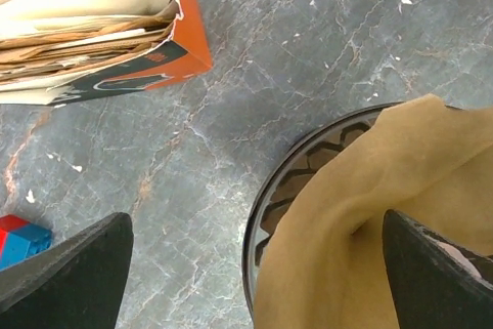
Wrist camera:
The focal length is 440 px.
end effector lateral offset to the dripper seen at (x=280, y=187)	9mm to the right
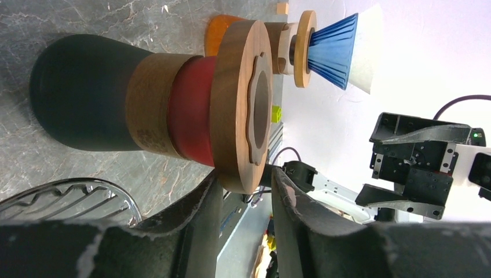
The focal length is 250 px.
end effector lateral offset to the red-and-black stand seen at (x=87, y=104)	101mm to the left
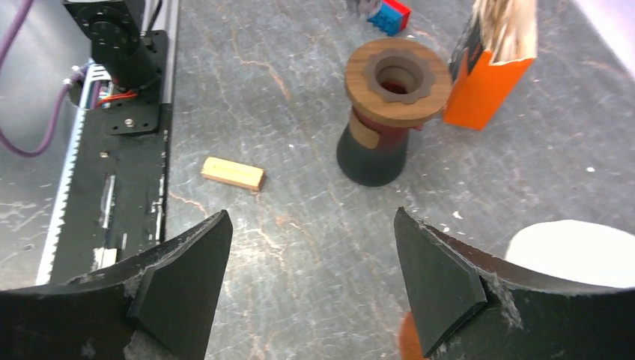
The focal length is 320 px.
end effector lateral offset to the stand seen at (x=397, y=79)	83mm to the right
